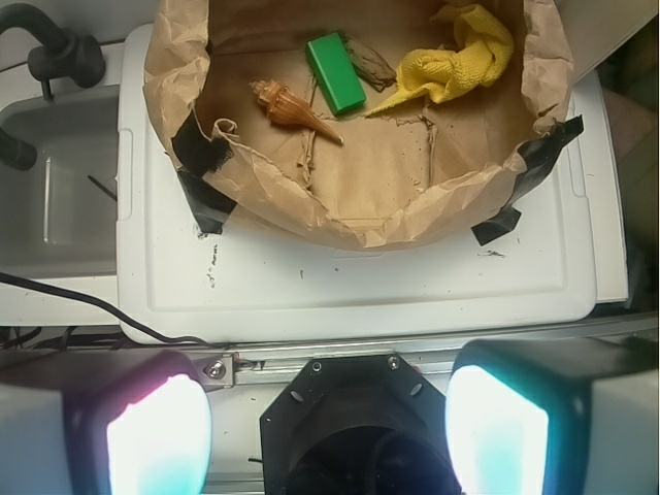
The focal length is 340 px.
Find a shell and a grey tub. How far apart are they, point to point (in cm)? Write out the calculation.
Shell: pixel (291, 108), depth ~ 26.4 cm
Grey tub: pixel (52, 197), depth ~ 38.2 cm
Offset across the image ~ 29.6 cm
Depth offset = 38.2 - 26.4 = 11.8 cm
Total distance = sqrt(offset across the image**2 + depth offset**2) = sqrt(29.6**2 + 11.8**2) = 31.9 cm
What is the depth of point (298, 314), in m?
0.282
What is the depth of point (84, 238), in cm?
37.8
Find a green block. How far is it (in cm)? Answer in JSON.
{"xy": [335, 72], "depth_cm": 27.7}
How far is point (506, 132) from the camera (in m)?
0.272
